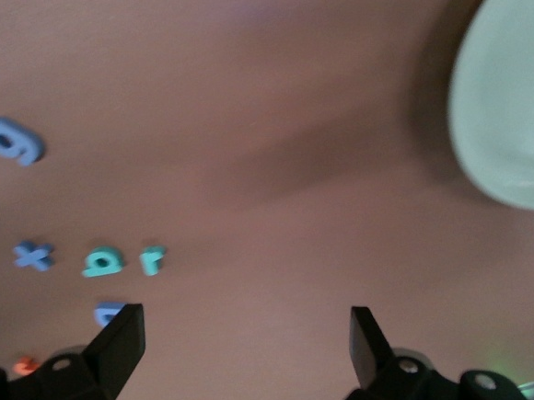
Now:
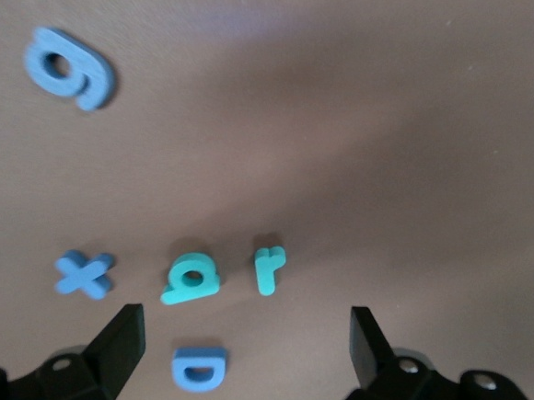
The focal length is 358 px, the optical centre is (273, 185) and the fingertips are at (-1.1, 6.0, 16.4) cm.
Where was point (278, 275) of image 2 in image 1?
[160, 263]
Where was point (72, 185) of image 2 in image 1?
[21, 204]
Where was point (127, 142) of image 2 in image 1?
[54, 181]
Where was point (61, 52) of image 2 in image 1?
[5, 135]
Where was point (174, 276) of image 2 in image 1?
[91, 260]
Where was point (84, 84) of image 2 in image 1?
[21, 150]
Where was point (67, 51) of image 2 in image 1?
[10, 133]
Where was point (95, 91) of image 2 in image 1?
[29, 154]
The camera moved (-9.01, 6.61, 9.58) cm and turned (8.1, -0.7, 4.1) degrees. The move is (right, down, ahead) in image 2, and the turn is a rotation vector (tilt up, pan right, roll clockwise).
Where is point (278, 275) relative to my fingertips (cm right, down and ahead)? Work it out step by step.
Same point in image 1: (160, 263)
Lens distortion: small
Without the rotation = (160, 263) rotated by (-8.1, 0.7, -4.1) degrees = (168, 326)
Disparity in x = 168 - 278 = -110 px
Pixels from centre = 168 - 273 = -105 px
Depth = (focal length * move right - pixels from centre * move ahead) / disparity = (358 * (-9.01) - (-105) * 9.58) / (-110) = (-3225.58 - (-1005.9)) / (-110) = -2219.68 / (-110) = 20.2 cm
Right of the camera = (x - centre x) * depth / focal length = (278 - 273) * 20.2 / 358 = 0.3 cm
Down from the camera = (y - centre y) * depth / focal length = (275 - 185) * 20.2 / 358 = 5.1 cm
From the fingertips = (right, down, depth) - fingertips = (0.3, 5.1, 20.2) - (-1.1, 6.0, 16.4) = (1.4, -0.9, 3.8) cm
Would closing now pinch that exact spot? no
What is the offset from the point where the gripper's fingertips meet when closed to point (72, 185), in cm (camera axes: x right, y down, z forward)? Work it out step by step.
Same point in image 1: (21, 204)
Lens distortion: small
Without the rotation = (21, 204) rotated by (-8.1, 0.7, -4.1) degrees = (26, 273)
Disparity in y = 273 - 185 = 88 px
Pixels from centre = 273 - 185 = 88 px
Depth = (focal length * move down - pixels from centre * move ahead) / disparity = (358 * 6.61 - 88 * 9.58) / 88 = (2366.38 - 843.04) / 88 = 1523.34 / 88 = 17.3 cm
Right of the camera = (x - centre x) * depth / focal length = (72 - 273) * 17.3 / 358 = -9.7 cm
Down from the camera = (y - centre y) * depth / focal length = (185 - 185) * 17.3 / 358 = 0.0 cm
From the fingertips = (right, down, depth) - fingertips = (-9.7, 0.0, 17.3) - (-1.1, 6.0, 16.4) = (-8.6, -6.0, 0.9) cm
Would closing now pinch that exact spot? no
